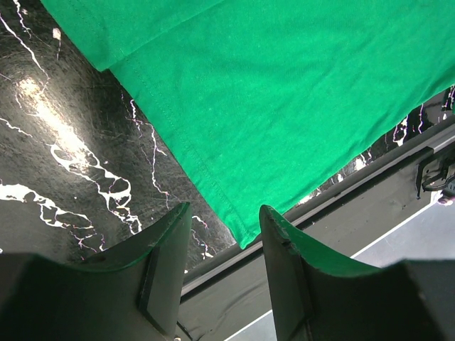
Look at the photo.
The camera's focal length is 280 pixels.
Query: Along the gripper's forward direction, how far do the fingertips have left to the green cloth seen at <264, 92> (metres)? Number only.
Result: 0.141
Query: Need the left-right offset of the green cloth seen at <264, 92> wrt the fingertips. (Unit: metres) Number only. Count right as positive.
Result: +0.034
